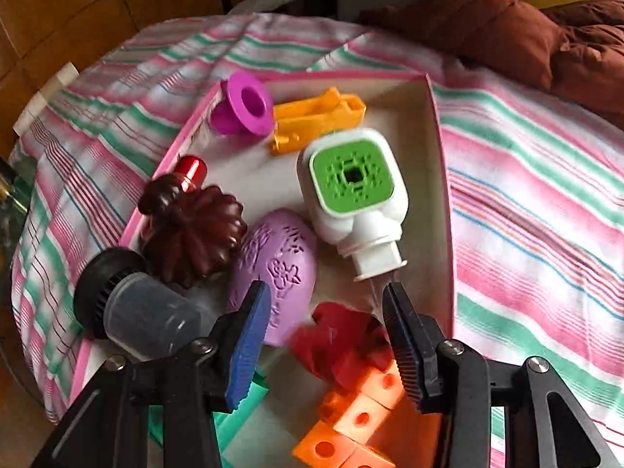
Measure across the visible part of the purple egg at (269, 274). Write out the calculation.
Real size ≈ 4.2 cm
Edges: (231, 265), (314, 285)
Apparent size = √((314 - 231)² + (285 - 265)²) = 85 px
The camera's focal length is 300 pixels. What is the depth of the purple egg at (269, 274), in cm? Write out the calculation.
Distance = focal length · real size / apparent size = 300 · 4.2 / 85 = 14.8 cm
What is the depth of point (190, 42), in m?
0.408
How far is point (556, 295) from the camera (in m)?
0.136
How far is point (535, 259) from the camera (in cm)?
15.0
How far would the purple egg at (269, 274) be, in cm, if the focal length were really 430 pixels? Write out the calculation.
Distance = focal length · real size / apparent size = 430 · 4.2 / 85 = 21.2 cm
